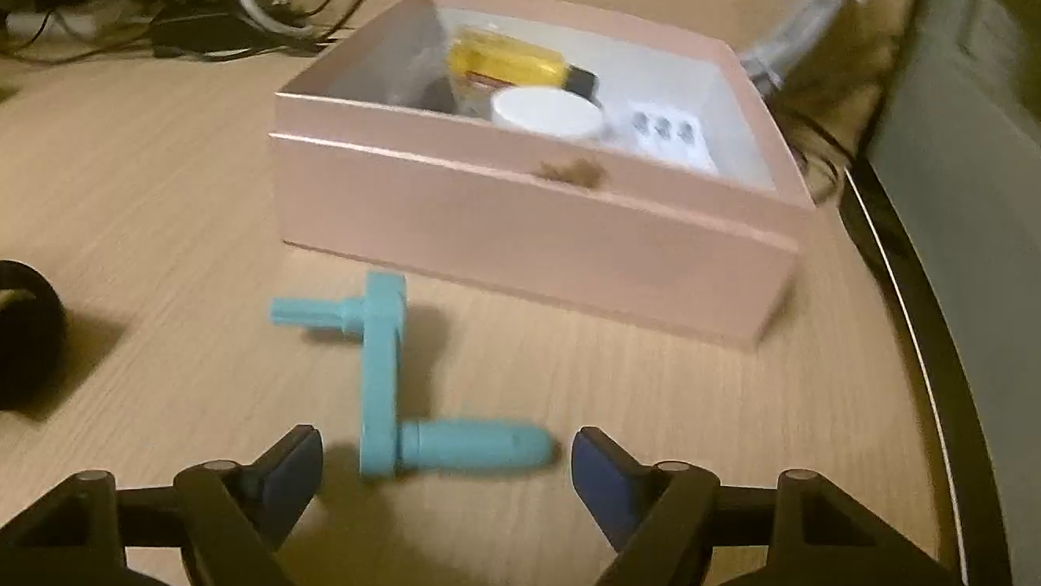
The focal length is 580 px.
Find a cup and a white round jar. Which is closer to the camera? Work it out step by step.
Cup: pixel (1, 346), depth ≈ 16.7 cm
White round jar: pixel (546, 114), depth ≈ 25.1 cm
Compare the depths: 16.7 < 25.1
Answer: cup
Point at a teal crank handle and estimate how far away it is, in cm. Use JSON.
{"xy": [381, 373], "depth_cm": 16.5}
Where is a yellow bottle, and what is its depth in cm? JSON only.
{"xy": [507, 67], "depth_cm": 28.2}
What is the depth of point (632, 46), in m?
0.314
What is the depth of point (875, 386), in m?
0.195
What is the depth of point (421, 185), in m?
0.200
